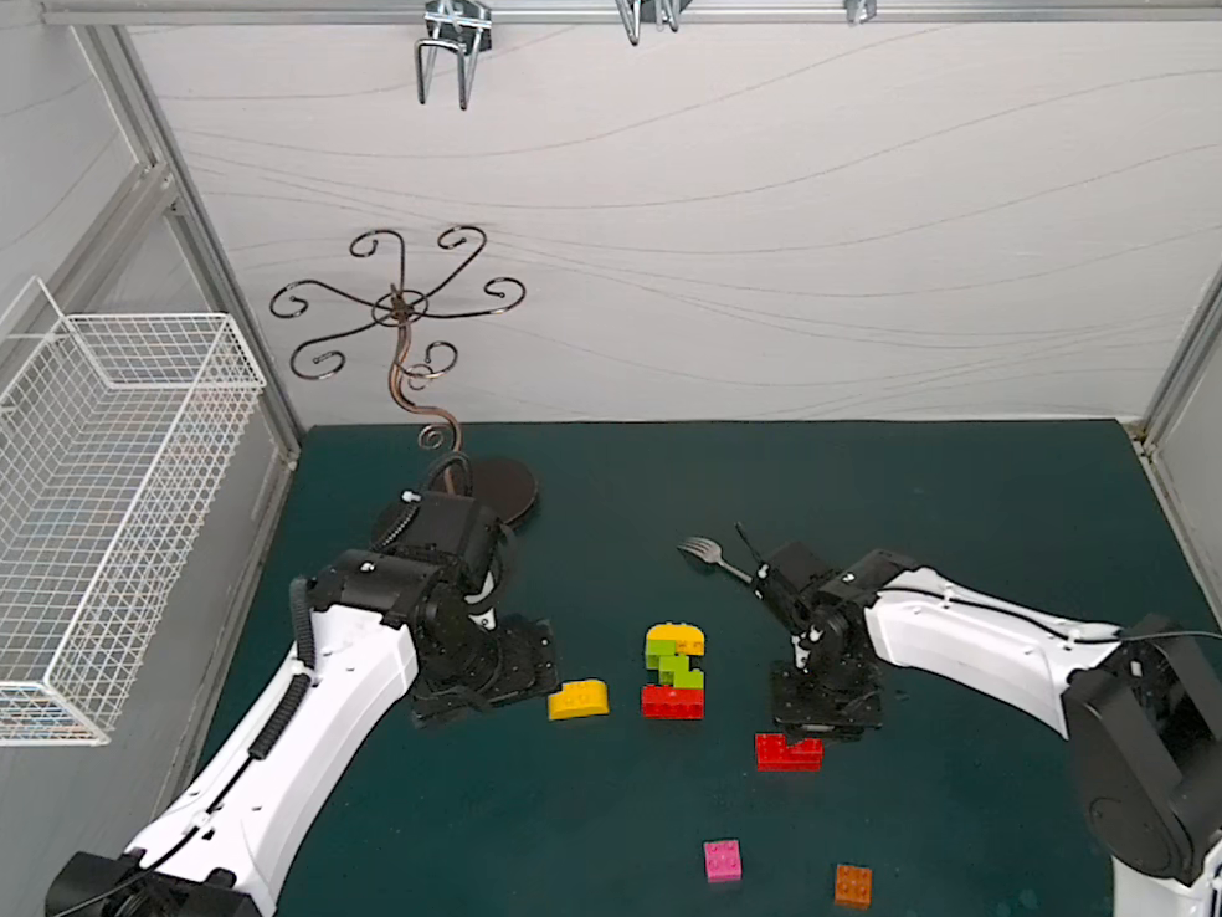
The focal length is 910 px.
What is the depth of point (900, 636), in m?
0.65
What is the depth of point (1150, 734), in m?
0.55
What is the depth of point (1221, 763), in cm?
52.7
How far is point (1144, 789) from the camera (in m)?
0.50
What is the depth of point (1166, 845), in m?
0.51
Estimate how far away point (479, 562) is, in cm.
67.5
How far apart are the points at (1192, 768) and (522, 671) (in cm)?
47.2
